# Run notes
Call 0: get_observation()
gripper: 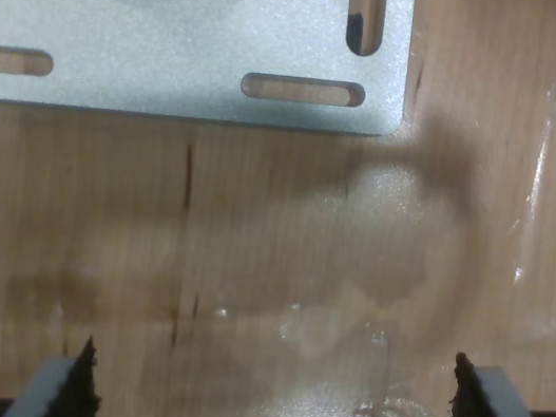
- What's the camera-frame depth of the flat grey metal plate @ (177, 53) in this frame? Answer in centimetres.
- 15.6cm
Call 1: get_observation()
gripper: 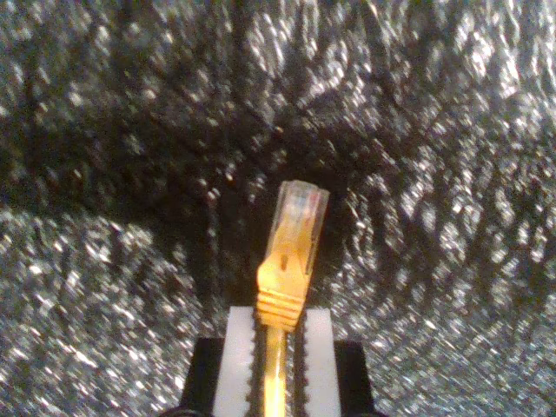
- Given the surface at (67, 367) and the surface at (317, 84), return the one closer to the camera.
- The surface at (317, 84)
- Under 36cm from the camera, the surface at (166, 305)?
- Yep
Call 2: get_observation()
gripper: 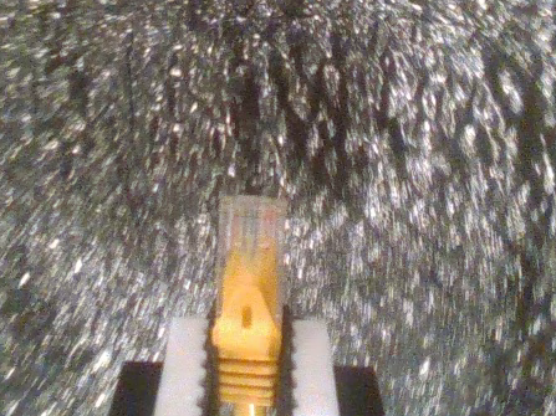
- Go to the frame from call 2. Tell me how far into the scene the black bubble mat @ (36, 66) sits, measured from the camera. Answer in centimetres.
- 20.4cm
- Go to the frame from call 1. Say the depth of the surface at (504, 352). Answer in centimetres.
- 17.4cm
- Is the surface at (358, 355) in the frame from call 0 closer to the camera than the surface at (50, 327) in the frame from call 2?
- Yep
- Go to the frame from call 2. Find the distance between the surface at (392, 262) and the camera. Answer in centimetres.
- 24.2cm
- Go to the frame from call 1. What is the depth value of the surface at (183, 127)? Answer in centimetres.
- 12.3cm
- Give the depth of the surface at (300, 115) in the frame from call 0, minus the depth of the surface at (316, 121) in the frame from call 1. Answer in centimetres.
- 3.2cm
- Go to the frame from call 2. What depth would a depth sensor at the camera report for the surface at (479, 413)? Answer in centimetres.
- 26.8cm
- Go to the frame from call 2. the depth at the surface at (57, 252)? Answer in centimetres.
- 22.6cm
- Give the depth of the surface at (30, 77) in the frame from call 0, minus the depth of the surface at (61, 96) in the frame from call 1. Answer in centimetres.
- 3.7cm
